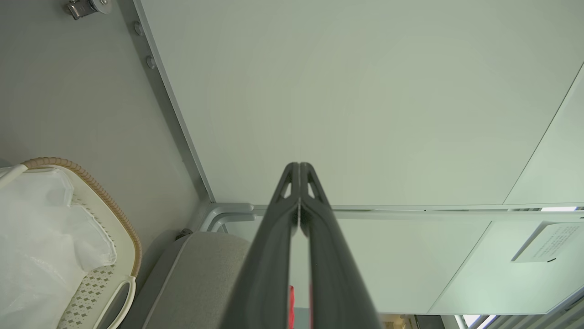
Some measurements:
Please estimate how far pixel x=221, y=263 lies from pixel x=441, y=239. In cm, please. ~88.6 centimeters
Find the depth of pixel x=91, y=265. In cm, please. ~41.6 centimeters
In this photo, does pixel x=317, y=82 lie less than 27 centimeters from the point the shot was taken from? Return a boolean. False
